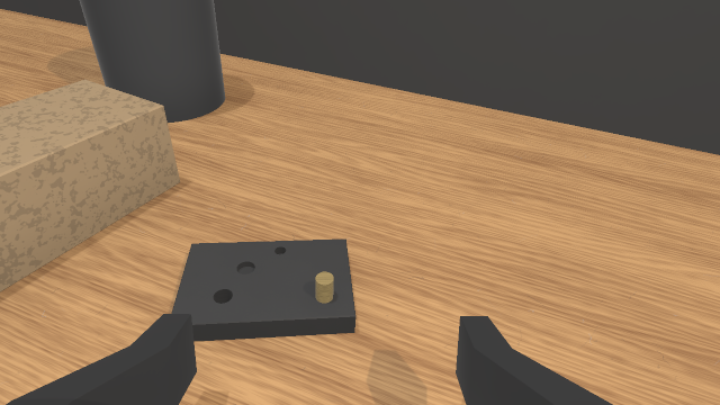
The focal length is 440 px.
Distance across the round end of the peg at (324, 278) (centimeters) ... 0.8
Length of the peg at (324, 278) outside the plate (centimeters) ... 1.2
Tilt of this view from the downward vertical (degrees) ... 54
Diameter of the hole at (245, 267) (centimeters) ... 0.9
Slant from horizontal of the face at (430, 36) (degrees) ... 90
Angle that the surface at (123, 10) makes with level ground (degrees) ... 90
